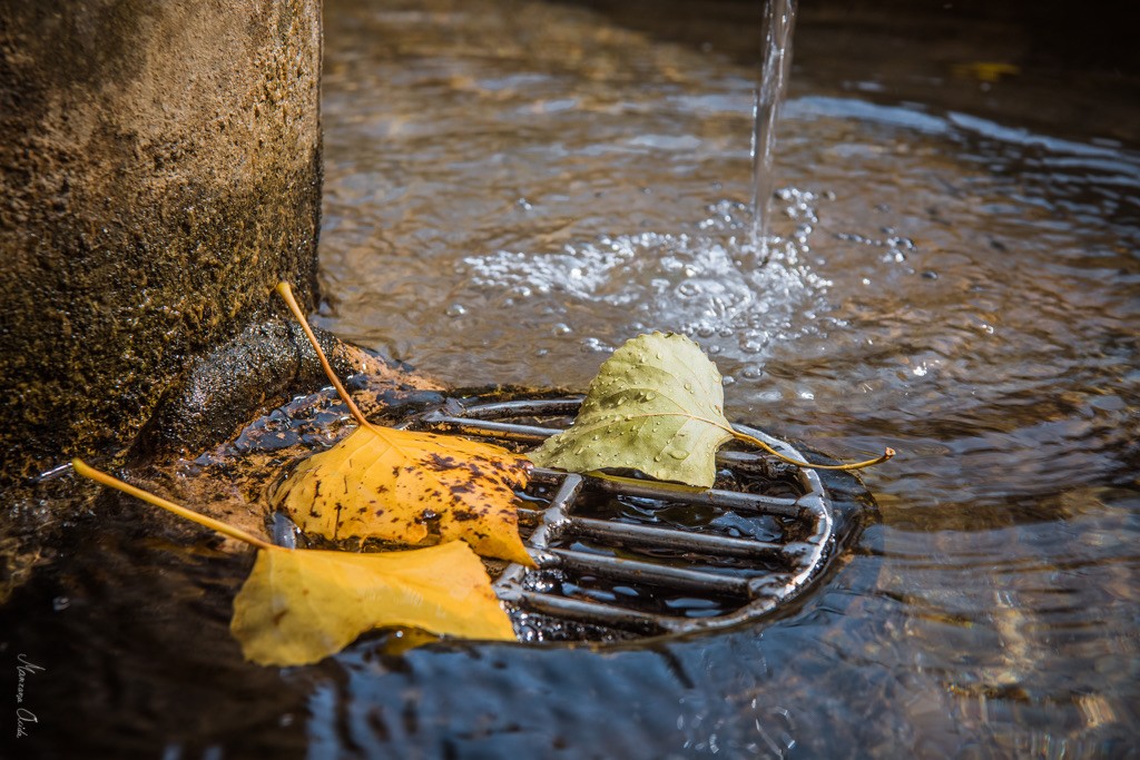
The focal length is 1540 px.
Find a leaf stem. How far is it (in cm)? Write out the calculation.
Position in the image: (168, 505)
Edge pixels: (72, 464), (275, 549)
Apparent size = sqrt((275 - 72)**2 + (549 - 464)**2) = 220 px
Physical size ~ 5.4 cm
Depth = focal length * physical size / apparent size = 1540 * 5.4 / 220 = 37.8 cm
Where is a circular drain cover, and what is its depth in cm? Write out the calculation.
Position in the image: (652, 534)
Edge pixels: (402, 425), (826, 562)
Apparent size = sqrt((826 - 402)**2 + (562 - 425)**2) = 446 px
Physical size ~ 11.5 cm
Depth = focal length * physical size / apparent size = 1540 * 11.5 / 446 = 39.7 cm
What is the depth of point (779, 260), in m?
0.609
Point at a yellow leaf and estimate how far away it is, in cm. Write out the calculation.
Position in the image: (345, 592)
Edge pixels: (76, 470), (510, 620)
Apparent size = sqrt((510 - 76)**2 + (620 - 470)**2) = 459 px
Physical size ~ 10.5 cm
Depth = focal length * physical size / apparent size = 1540 * 10.5 / 459 = 35.2 cm
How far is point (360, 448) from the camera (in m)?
0.411
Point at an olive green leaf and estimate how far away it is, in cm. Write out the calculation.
Position in the image: (655, 418)
Edge pixels: (531, 453), (894, 453)
Apparent size = 894 - 531 = 363 px
Physical size ~ 10.1 cm
Depth = focal length * physical size / apparent size = 1540 * 10.1 / 363 = 42.8 cm
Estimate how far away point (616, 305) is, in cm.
56.5
